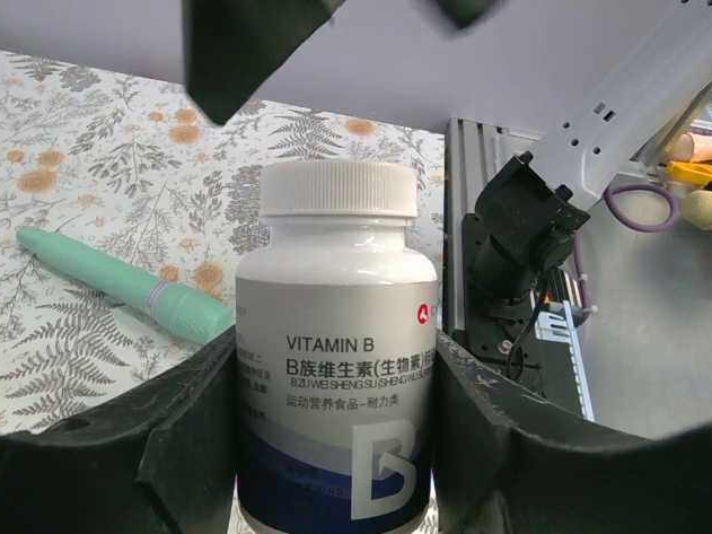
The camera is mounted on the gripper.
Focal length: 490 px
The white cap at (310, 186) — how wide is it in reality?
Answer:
1.1 centimeters
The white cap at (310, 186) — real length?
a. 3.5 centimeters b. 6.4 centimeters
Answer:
a.
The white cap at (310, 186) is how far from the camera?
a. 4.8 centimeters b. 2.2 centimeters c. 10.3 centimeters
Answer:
c.
